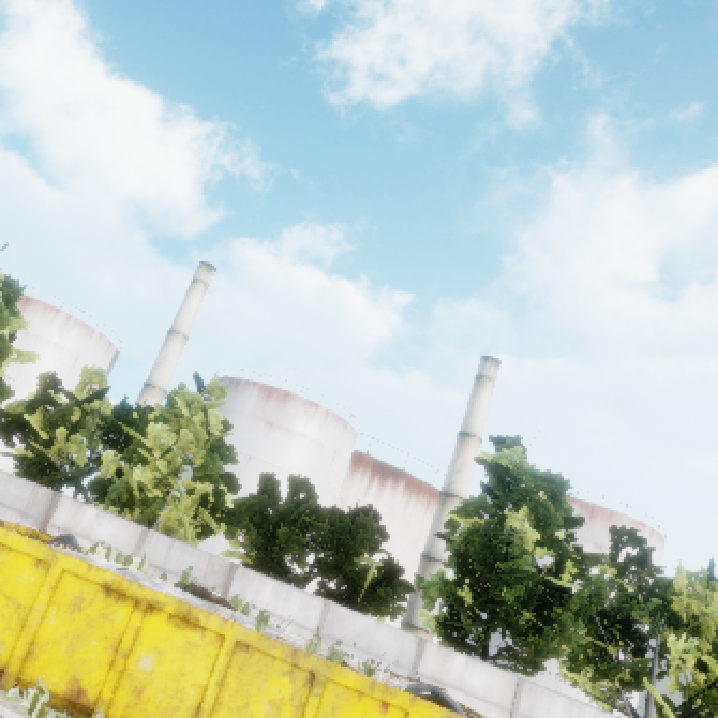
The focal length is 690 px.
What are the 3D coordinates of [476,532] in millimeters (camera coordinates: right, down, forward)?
(3681, 5836, 24347)

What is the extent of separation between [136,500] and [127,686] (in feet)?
37.0

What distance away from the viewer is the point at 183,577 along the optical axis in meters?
15.6

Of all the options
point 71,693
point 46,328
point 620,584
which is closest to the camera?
point 71,693

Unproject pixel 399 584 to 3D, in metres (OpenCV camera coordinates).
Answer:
(1.30, 8.75, 27.63)

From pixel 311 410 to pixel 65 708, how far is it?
40.8 meters

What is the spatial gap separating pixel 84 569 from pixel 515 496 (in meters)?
16.0

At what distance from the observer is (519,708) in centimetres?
2074

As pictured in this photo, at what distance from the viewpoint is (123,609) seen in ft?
42.0

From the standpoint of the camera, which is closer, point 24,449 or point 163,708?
point 163,708

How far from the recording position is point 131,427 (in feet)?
84.1

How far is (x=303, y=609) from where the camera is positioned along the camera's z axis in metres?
20.3

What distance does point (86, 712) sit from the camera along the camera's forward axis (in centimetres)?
1223

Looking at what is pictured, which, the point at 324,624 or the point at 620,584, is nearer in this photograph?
the point at 324,624

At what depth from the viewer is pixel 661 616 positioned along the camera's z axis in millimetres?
28202

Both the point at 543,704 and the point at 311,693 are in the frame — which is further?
the point at 543,704

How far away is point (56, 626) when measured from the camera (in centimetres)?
1247

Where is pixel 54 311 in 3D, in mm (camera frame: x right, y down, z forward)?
(-24488, -3705, 51358)

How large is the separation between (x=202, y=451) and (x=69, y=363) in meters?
34.4

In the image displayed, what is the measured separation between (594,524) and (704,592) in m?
28.6

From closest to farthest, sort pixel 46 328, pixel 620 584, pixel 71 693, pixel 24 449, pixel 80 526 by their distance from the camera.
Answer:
pixel 71 693, pixel 80 526, pixel 24 449, pixel 620 584, pixel 46 328

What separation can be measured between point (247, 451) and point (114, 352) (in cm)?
1599

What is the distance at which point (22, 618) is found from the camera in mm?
12387
